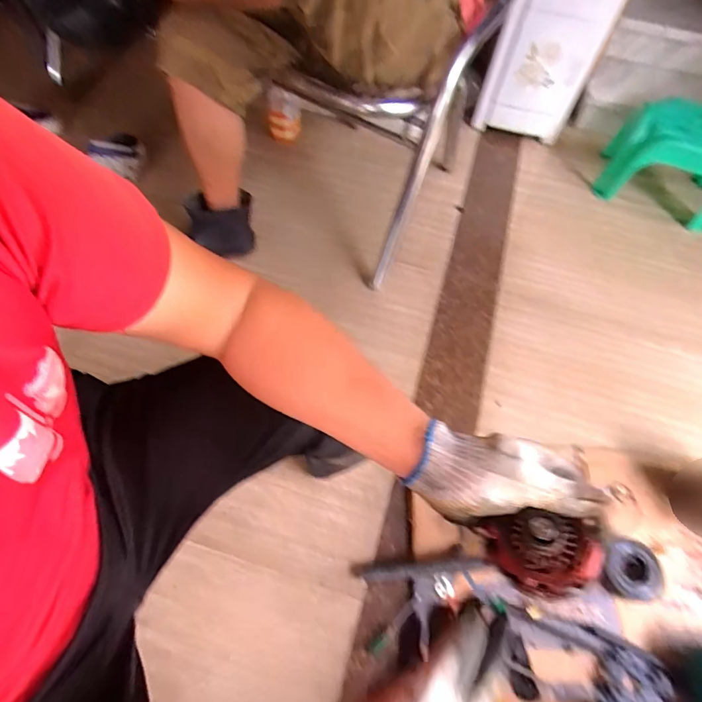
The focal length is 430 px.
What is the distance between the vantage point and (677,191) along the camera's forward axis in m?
1.558

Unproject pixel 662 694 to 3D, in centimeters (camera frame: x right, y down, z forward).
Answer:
(51.5, 56.7, 71.8)

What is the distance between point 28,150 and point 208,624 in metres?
0.789

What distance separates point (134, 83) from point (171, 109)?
0.071m

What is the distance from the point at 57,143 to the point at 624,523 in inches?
40.91

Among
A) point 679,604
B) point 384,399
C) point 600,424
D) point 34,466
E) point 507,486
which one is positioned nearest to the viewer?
point 34,466

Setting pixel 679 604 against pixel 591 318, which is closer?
pixel 679 604

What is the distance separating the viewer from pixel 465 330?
1110mm

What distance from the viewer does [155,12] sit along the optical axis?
0.660 m

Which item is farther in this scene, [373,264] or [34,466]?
[373,264]

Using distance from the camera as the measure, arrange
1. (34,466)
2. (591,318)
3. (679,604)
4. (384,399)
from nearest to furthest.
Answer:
(34,466) → (384,399) → (679,604) → (591,318)

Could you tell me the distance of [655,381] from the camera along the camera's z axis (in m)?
1.093

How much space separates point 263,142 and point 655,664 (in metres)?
1.523

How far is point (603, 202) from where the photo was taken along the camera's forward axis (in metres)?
1.505

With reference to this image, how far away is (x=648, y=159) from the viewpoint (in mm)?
1387

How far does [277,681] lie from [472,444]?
639 mm

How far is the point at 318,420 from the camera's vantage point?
0.380 meters

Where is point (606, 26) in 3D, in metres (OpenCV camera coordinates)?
(0.800, -1.013, 1.359)

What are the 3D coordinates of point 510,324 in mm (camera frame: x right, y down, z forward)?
(420, -71, 1143)

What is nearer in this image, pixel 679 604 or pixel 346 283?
pixel 679 604

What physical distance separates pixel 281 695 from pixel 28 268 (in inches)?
30.46

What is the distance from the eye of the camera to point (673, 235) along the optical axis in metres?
1.424

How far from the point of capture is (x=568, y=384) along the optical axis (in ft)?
3.461
